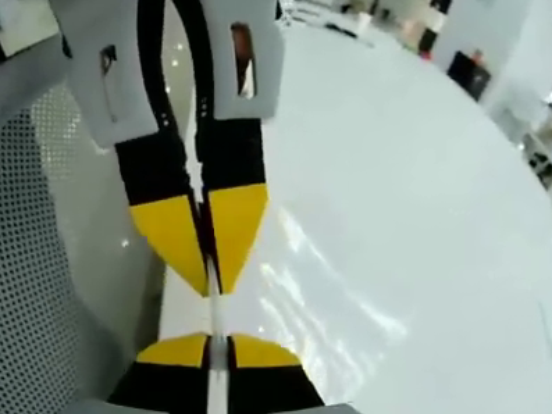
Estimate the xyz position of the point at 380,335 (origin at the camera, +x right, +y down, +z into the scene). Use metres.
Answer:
(0.093, 0.109, 0.225)

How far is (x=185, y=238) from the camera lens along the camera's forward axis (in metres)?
0.10

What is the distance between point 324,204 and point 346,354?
152 millimetres

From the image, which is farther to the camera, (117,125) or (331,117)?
(331,117)

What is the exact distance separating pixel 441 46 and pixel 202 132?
314.1 centimetres

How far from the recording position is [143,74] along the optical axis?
0.08 meters

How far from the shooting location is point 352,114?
471 mm

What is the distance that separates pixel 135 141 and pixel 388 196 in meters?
0.32

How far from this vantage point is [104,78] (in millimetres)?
78

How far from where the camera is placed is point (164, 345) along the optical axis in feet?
0.28

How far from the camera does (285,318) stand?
0.694 feet

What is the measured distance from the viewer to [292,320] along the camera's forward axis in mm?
212

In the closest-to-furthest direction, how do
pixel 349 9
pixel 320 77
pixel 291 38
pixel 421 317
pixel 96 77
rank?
pixel 96 77, pixel 421 317, pixel 320 77, pixel 291 38, pixel 349 9

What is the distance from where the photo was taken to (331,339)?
0.21 metres

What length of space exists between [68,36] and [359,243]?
11.05 inches

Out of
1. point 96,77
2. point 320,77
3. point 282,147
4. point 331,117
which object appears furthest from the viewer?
point 320,77

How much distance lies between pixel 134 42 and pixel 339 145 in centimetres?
34.4

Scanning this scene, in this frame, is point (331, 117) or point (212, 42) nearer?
point (212, 42)

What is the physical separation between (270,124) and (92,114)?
30.7 cm

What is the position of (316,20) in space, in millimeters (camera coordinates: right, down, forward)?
(192, -717, 978)

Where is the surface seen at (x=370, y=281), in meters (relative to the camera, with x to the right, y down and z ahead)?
(0.090, 0.069, 0.259)

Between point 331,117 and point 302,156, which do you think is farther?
point 331,117

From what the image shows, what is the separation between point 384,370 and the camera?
20.5 centimetres
